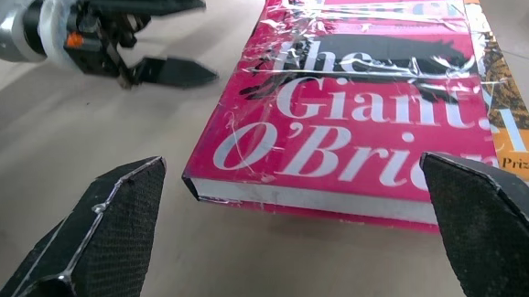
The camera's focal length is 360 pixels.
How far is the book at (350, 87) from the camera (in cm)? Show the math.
Real size ≈ 14.3 cm
Edges: (232, 74), (484, 103)
Size in the image = √((484 − 232)² + (103 − 74)²) = 254 px
Depth = focal length × real size / size in the image = 360 × 14.3 / 254 = 20.3 cm
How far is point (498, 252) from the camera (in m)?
0.069
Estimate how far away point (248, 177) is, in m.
0.175
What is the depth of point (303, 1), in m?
0.278
